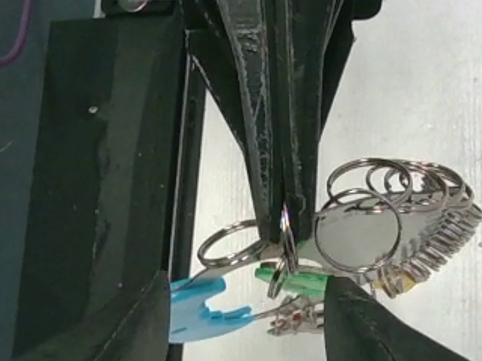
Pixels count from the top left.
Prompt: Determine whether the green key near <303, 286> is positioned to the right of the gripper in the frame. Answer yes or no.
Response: yes

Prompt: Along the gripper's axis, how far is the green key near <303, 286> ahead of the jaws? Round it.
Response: 0.01m

